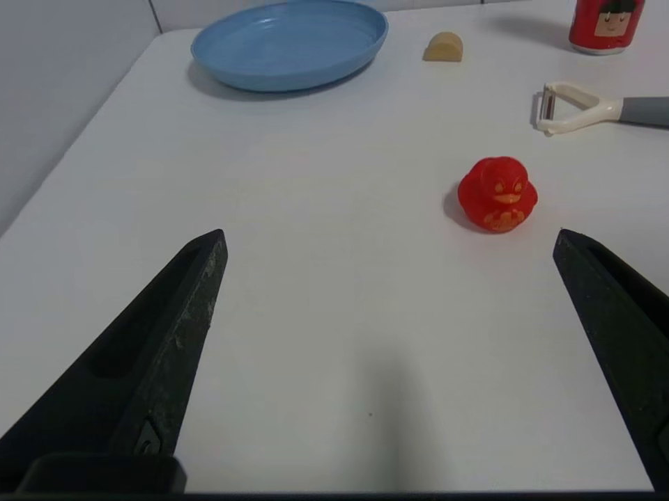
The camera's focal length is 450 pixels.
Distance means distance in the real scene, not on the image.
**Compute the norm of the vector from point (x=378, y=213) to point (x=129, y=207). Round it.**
0.17m

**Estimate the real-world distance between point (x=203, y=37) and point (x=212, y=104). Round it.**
0.10m

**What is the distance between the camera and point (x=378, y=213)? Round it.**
0.29m

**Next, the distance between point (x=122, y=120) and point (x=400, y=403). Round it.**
0.36m

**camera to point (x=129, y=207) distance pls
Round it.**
0.32m

